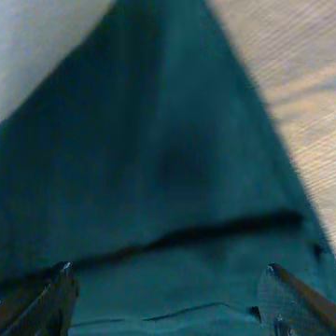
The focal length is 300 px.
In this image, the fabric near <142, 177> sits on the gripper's left.
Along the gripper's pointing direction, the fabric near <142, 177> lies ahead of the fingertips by 12.5cm.
